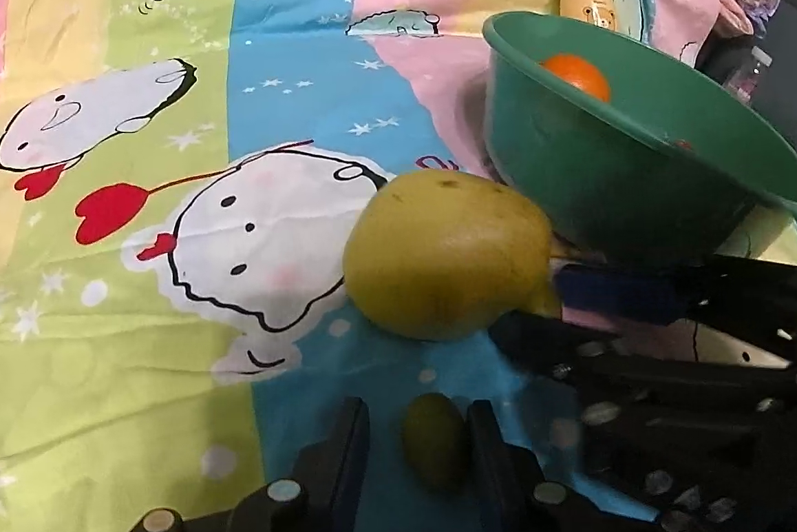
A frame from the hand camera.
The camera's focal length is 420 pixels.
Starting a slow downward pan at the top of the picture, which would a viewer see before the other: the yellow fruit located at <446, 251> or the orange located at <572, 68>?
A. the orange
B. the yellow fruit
A. the orange

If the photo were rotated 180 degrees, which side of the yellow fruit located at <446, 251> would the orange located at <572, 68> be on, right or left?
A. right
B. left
B. left

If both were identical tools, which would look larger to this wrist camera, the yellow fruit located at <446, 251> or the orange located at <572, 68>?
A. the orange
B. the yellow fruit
B. the yellow fruit

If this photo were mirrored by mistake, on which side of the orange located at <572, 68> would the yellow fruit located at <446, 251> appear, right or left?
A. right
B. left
A. right

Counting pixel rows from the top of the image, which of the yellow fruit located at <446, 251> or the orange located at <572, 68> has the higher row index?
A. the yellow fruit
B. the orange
A. the yellow fruit

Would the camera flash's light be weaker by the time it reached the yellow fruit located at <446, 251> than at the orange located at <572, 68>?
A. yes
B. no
B. no

